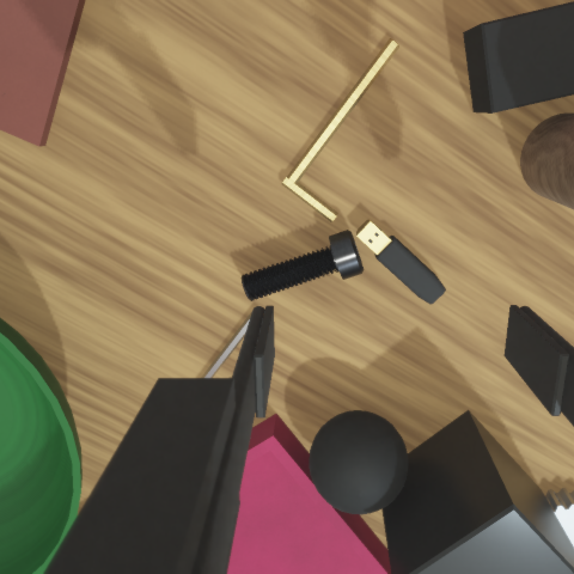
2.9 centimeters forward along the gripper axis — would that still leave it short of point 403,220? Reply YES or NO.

YES

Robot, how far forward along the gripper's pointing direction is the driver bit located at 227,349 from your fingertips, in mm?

70 millimeters

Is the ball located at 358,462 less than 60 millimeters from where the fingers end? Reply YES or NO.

NO

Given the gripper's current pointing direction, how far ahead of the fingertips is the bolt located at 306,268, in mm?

59 millimeters

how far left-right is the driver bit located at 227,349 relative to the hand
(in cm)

left: 6.1 centimeters

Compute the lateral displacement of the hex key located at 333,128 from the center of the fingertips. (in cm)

left: 1.5 centimeters

